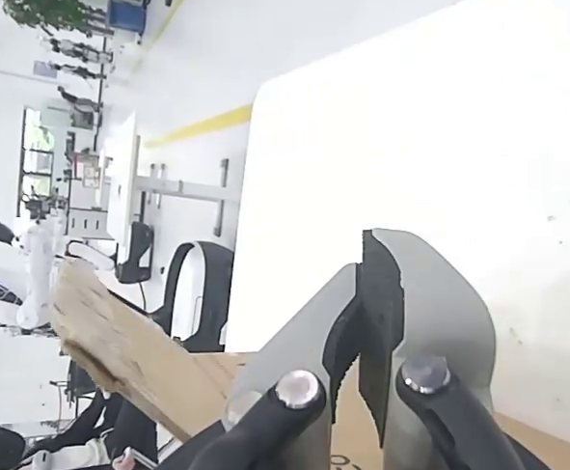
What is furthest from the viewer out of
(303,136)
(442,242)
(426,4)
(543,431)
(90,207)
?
(90,207)

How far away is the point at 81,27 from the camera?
629.1cm

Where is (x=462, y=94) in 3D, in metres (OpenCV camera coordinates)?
(0.127, -0.104, 0.331)

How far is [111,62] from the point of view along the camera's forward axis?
21.681ft

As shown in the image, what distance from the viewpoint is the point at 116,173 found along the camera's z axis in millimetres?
2523

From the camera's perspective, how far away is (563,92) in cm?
24.9

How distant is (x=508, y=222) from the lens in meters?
0.282

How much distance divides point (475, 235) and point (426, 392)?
0.256 metres

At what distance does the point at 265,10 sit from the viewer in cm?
257.1

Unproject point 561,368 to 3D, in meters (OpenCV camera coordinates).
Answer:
(0.155, 0.076, 0.235)

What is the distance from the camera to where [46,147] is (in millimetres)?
6300

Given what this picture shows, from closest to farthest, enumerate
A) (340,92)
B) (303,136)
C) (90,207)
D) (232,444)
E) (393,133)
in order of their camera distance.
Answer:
(232,444)
(393,133)
(340,92)
(303,136)
(90,207)

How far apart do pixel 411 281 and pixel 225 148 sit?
299.7 cm

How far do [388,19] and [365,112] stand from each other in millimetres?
1234

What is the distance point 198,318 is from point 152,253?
2657mm

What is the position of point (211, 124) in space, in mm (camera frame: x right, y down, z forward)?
(-510, -734, 3342)

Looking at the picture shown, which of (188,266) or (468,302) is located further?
(188,266)

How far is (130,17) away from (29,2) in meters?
1.095

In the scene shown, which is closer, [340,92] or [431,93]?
[431,93]

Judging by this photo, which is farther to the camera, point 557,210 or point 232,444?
point 557,210

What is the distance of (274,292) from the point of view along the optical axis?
651 mm

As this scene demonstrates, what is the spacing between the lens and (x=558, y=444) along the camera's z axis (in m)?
0.218

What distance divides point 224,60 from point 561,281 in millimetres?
3231
